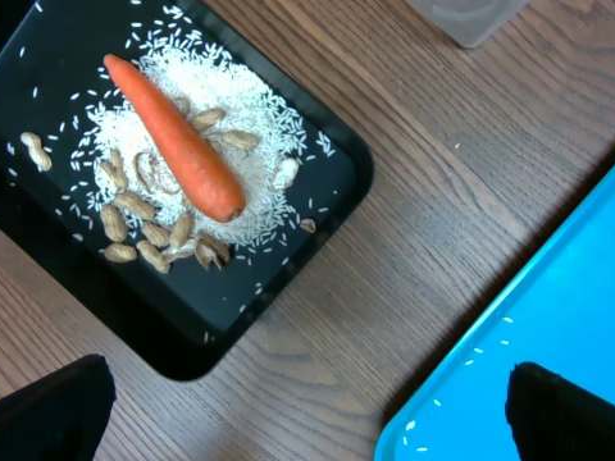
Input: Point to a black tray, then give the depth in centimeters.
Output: [286, 243], 27.4 cm
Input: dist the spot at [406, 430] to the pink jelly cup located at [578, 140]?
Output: No pink jelly cup in view, so I can't say.
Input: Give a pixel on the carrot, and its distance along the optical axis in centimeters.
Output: [176, 142], 24.3 cm
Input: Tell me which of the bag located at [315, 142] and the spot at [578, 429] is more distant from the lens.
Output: The camera can't see the bag from here.
